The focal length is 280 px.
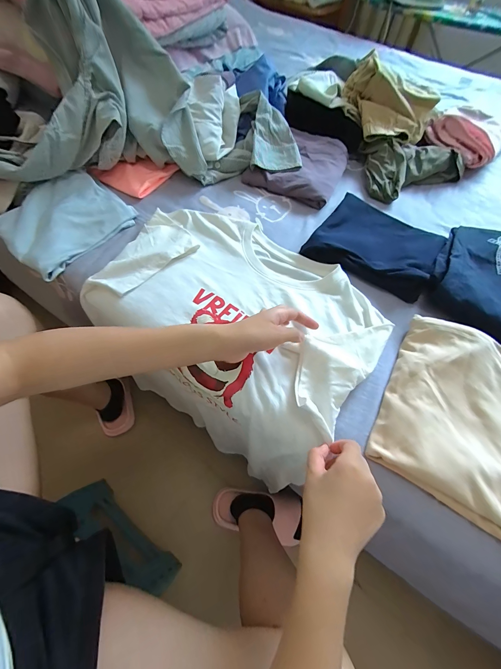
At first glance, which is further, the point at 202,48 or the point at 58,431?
the point at 202,48

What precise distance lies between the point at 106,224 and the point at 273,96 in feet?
1.78

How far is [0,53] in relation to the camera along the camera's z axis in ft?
1.94

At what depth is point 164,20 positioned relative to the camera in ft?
2.12

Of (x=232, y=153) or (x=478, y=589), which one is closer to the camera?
(x=478, y=589)

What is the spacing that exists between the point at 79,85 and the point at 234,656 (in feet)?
2.77

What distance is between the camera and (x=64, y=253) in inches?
18.32

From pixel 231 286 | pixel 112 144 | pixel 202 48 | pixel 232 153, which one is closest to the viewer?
pixel 231 286

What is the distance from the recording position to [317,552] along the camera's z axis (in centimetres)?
24.9

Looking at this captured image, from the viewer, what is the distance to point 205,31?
740 mm

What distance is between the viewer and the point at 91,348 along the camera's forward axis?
296 millimetres

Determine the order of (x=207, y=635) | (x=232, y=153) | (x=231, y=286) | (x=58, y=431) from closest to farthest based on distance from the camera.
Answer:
1. (x=207, y=635)
2. (x=231, y=286)
3. (x=232, y=153)
4. (x=58, y=431)

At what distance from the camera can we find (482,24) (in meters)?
1.02

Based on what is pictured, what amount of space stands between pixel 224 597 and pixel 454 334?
0.67 metres

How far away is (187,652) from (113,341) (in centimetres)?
35.3

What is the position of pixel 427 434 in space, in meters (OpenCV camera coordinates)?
(0.210, 0.119, 0.329)

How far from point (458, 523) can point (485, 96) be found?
1.23 m

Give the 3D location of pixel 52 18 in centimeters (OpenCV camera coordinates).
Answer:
(-35.9, -57.2, 50.3)

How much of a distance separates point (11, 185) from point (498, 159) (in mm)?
1092

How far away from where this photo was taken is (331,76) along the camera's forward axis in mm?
714

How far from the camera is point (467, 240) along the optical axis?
0.50 meters

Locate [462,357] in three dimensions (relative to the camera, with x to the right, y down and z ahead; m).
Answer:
(0.284, 0.031, 0.371)

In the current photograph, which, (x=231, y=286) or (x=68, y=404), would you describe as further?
(x=68, y=404)
